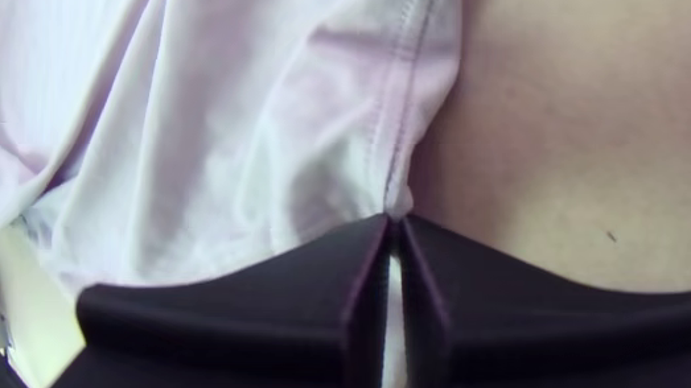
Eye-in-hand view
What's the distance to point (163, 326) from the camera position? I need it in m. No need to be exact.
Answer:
Depth: 0.04 m.
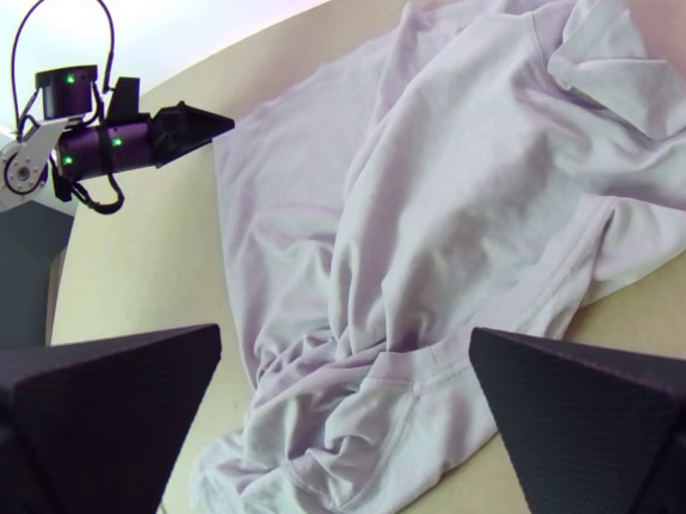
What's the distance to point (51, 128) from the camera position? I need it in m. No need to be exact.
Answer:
Depth: 0.32 m.
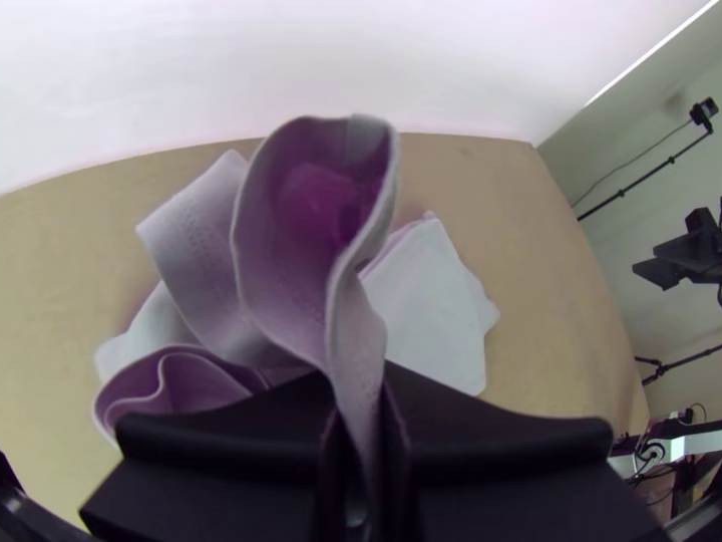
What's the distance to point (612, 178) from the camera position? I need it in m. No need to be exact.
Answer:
Depth: 1.27 m.
